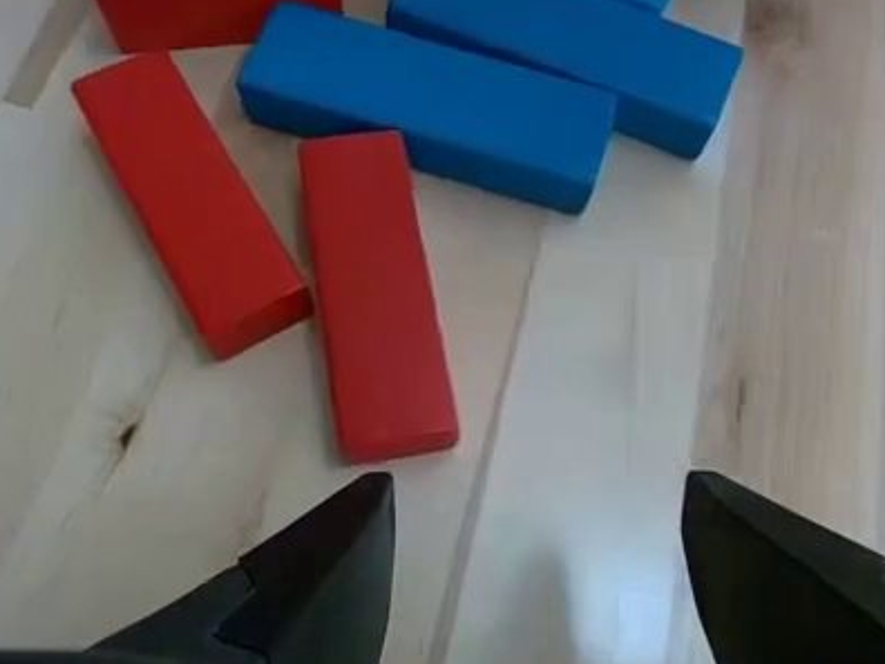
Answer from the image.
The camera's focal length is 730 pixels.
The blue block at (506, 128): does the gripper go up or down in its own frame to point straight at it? In the end effector's frame, the vertical direction toward the blue block at (506, 128) is up.
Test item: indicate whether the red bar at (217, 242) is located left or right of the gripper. To grasp the red bar at (217, 242), the jaws have to slide left.
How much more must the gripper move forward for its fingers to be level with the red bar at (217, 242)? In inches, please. In the pointing direction, the distance still to close between the jaws and the red bar at (217, 242) is 2.4 inches.
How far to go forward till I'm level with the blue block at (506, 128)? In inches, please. Depth-wise, along the approach, the blue block at (506, 128) lies in front of the fingers by 3.5 inches.
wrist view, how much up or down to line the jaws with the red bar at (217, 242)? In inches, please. Measured in the wrist cam image, the red bar at (217, 242)'s vertical distance from the end effector's aim line is 1.1 inches up.
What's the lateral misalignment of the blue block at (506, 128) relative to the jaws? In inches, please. Measured sideways from the fingers, the position of the blue block at (506, 128) is 0.1 inches to the left.
